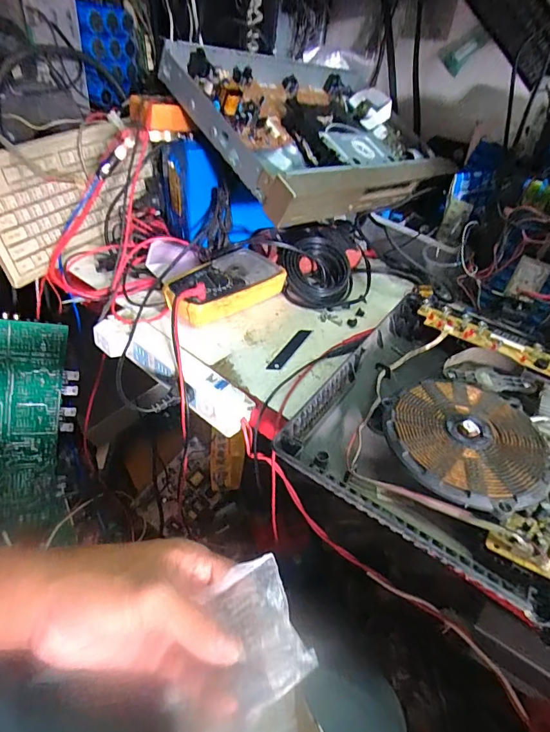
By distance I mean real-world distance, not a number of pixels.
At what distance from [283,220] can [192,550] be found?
359mm

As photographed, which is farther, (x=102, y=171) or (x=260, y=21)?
(x=260, y=21)

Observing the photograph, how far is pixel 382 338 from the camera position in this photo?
0.512m

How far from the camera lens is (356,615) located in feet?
2.232

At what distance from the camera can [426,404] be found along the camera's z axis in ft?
1.312

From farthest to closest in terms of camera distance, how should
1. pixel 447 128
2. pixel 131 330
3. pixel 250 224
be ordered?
pixel 447 128 → pixel 250 224 → pixel 131 330

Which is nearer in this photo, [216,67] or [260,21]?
[216,67]

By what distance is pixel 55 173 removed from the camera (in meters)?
0.567

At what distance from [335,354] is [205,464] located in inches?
15.81

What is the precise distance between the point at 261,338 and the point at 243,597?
12.23 inches

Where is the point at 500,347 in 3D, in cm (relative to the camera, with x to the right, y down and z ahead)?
(26.6, -2.2, 49.2)

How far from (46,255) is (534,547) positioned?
0.647m

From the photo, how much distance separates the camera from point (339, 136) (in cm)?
56.6

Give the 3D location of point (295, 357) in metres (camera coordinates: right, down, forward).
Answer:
(0.025, -0.010, 0.508)

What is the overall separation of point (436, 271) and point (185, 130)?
411 millimetres

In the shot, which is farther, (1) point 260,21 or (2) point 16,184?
(1) point 260,21

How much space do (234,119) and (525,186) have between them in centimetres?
37.4

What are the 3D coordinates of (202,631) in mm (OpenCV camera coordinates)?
(-45, 165, 259)

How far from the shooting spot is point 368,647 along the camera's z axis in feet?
2.120

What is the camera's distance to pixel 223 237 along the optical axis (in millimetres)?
609

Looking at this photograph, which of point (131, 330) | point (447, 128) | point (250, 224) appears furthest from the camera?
point (447, 128)

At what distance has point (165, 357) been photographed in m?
0.501

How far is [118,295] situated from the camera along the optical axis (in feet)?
1.872
